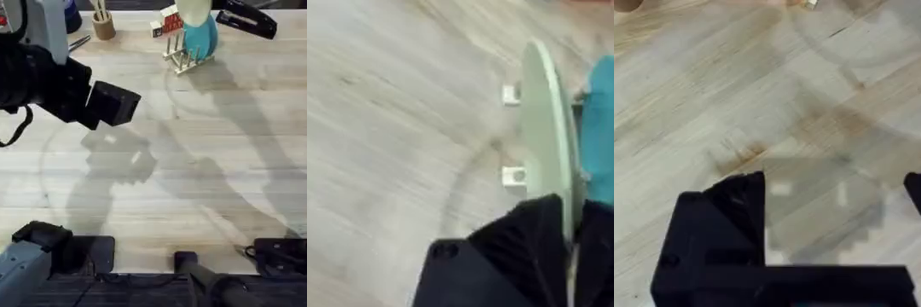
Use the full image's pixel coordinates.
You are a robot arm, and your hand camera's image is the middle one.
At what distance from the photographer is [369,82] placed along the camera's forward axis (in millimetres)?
449

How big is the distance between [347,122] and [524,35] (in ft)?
0.542

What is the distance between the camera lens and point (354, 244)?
0.446 metres

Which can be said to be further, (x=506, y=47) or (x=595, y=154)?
(x=506, y=47)

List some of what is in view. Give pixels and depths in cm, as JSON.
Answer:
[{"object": "dish rack", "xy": [511, 176], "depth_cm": 43.1}]

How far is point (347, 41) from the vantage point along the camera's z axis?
0.452 metres

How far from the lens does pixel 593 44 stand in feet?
1.411

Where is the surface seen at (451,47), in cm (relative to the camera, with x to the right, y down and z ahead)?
(-0.6, -8.9, 44.3)

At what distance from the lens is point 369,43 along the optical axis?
450 millimetres

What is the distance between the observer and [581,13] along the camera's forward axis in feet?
1.419

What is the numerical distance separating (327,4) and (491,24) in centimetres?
13.5

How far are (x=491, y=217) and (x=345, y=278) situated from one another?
131 mm

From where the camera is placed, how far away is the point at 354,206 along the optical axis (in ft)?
1.466

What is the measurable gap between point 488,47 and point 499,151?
3.50 inches

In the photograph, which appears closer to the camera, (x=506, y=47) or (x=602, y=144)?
(x=602, y=144)

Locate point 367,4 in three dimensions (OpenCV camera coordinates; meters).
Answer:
(-0.075, -0.123, 0.452)

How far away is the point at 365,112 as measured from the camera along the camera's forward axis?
44.9cm
